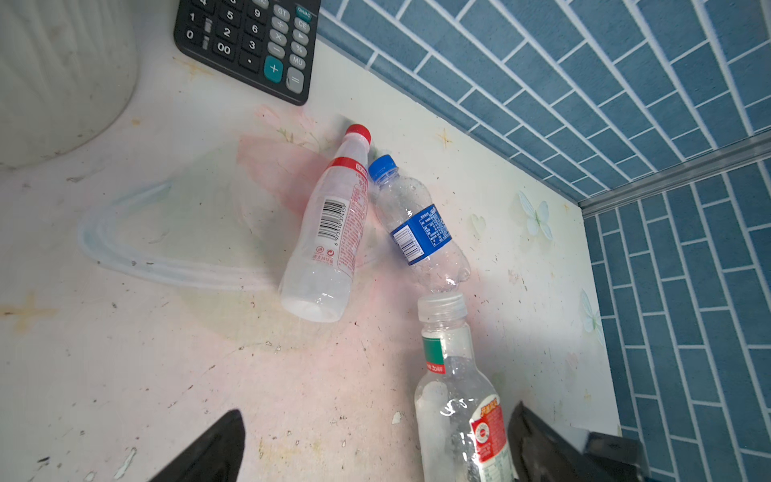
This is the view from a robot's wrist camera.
If a printed copy of the photo were rotated by 180 degrees twice, where would the black calculator be, left or right?
Options: right | left
left
When swapping the black calculator and the blue-labelled bottle seen at (x=405, y=209), which object travels toward the right of the frame: the black calculator or the blue-labelled bottle seen at (x=405, y=209)?
Options: the black calculator | the blue-labelled bottle
the black calculator
Discarding the one that sits lower in the picture, which of the plastic bottle seen at (x=317, y=280) or the black calculator is kept?
Options: the black calculator | the plastic bottle
the black calculator
